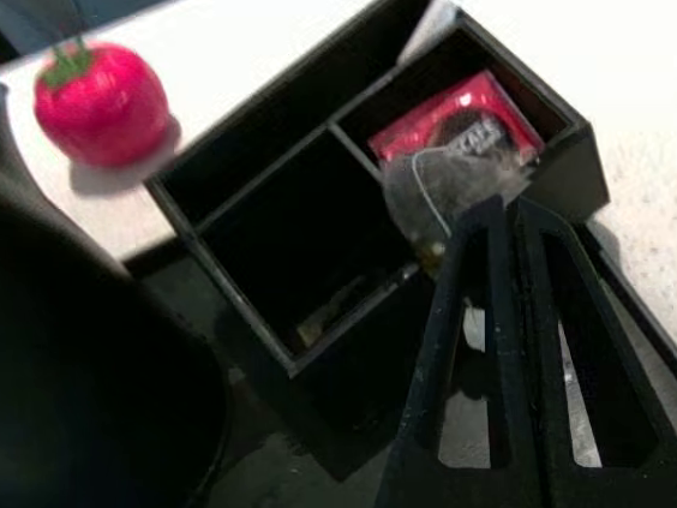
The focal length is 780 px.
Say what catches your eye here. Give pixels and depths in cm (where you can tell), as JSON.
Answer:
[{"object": "black tray", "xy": [671, 401]}, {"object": "red packet", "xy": [455, 126], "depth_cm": 36.5}, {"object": "black divided box", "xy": [299, 221], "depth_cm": 38.3}, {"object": "tea bag", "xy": [443, 186]}]

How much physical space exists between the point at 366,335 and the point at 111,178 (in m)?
0.263

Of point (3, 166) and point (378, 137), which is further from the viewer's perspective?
point (378, 137)

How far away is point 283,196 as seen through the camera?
369 mm

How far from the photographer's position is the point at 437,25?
36.8cm

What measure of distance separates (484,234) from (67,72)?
0.422 m

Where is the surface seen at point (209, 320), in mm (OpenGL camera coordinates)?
(-67, -35, -426)

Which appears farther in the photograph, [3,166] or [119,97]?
[119,97]

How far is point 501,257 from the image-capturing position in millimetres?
124

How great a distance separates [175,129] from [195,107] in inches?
0.78

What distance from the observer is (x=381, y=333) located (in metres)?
0.329

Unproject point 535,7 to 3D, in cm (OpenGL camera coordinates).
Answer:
(12.6, 15.7, -48.5)

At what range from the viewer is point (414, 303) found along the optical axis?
1.077 feet

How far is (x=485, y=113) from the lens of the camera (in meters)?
0.363

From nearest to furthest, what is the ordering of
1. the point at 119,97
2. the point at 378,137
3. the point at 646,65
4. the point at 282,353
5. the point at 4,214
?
the point at 4,214 → the point at 282,353 → the point at 378,137 → the point at 646,65 → the point at 119,97

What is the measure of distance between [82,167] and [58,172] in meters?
0.018

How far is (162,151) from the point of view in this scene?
0.519 meters

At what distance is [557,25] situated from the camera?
1.546 feet
